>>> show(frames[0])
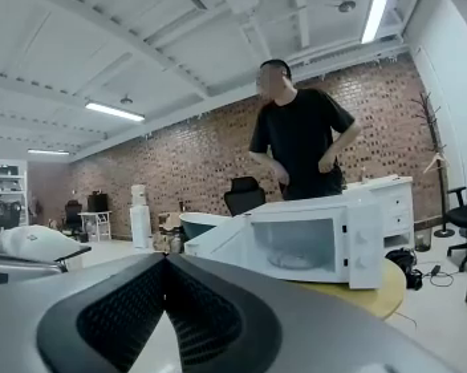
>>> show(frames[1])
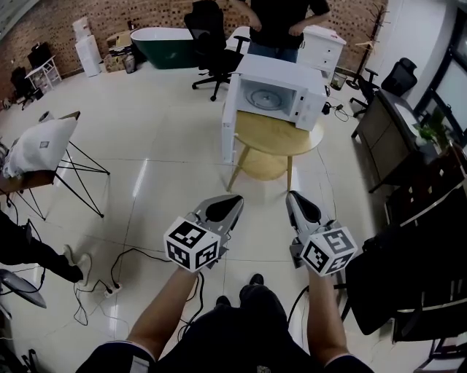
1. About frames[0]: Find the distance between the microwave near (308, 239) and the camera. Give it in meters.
0.84m.
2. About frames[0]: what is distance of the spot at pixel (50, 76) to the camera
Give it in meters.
1.77m.
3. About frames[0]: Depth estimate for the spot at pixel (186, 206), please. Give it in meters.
3.81m.
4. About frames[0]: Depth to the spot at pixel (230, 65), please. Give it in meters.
2.92m.
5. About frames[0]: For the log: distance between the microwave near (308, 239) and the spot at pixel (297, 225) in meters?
0.07m.
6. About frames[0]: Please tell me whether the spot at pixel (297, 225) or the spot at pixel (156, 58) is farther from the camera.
The spot at pixel (156, 58).
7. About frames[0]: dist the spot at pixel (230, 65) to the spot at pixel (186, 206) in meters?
2.64m.
